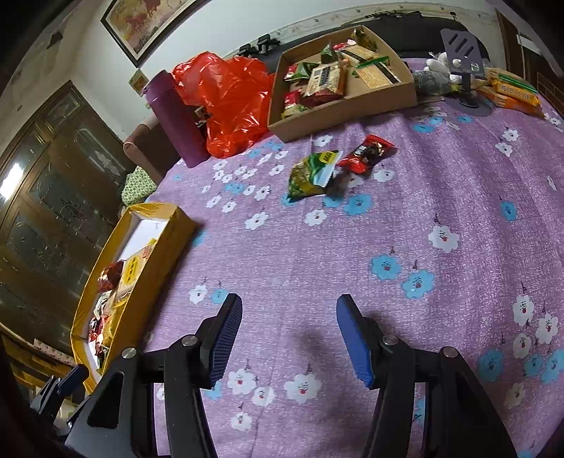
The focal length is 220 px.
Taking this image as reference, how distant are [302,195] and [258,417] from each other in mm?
205

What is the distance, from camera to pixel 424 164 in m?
0.17

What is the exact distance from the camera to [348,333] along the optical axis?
95mm

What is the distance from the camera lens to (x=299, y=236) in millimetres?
196

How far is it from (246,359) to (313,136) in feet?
0.88

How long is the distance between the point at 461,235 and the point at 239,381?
0.20 meters

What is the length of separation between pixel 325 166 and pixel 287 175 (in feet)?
0.23

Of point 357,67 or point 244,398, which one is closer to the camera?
point 244,398

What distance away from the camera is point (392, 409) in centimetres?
4.3

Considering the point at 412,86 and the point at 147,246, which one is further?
the point at 147,246

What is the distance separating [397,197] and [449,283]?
0.09 meters

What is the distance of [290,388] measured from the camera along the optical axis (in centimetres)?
12.6

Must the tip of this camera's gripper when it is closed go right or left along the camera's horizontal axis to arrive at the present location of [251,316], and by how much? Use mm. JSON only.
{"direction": "left", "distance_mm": 31}

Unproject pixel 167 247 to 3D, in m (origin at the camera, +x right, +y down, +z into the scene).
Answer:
(-0.150, 0.006, 0.242)

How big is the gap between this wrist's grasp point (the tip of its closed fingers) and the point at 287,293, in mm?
41

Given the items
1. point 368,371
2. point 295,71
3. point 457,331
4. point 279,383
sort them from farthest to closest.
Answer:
point 295,71 → point 279,383 → point 457,331 → point 368,371

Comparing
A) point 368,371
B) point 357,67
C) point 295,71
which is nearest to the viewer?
point 368,371

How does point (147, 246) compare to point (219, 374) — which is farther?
point (147, 246)

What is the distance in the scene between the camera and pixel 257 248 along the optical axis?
0.688ft

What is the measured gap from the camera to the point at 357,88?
9.68 inches

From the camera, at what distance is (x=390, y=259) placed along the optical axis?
0.483 ft

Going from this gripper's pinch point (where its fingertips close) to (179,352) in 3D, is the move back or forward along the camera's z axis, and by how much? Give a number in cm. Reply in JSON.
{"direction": "back", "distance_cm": 6.1}

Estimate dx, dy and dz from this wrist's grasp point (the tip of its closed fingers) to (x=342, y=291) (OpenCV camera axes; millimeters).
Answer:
(39, -1, 22)

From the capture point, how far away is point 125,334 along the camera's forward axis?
189 millimetres

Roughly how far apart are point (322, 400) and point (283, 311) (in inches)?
2.93

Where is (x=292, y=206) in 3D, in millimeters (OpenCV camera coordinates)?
(5, -36, 219)

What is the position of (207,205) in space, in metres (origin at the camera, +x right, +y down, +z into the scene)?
(-0.118, -0.055, 0.301)
